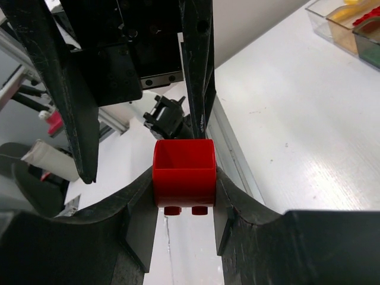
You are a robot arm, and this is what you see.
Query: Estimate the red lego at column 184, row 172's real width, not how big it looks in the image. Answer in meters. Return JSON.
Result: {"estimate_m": 0.032}
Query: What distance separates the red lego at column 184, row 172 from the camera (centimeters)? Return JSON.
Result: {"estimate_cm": 11.8}
